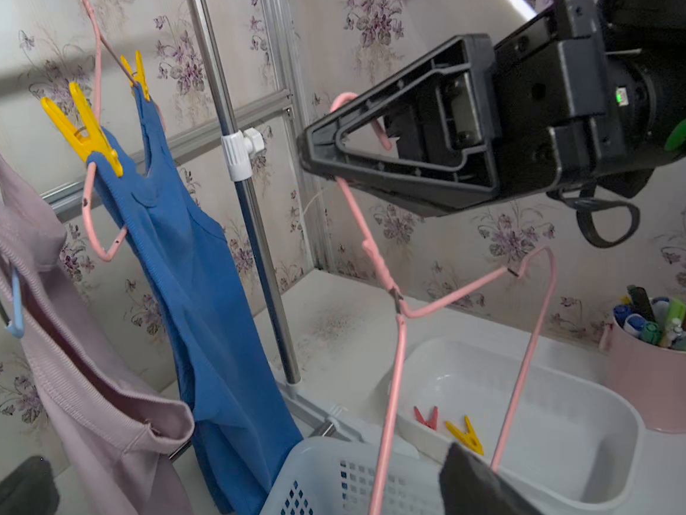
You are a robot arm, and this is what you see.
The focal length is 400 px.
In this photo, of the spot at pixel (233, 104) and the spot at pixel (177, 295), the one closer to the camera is the spot at pixel (177, 295).
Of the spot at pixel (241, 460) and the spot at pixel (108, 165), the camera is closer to the spot at pixel (108, 165).
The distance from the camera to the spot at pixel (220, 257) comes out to 50.0 cm.
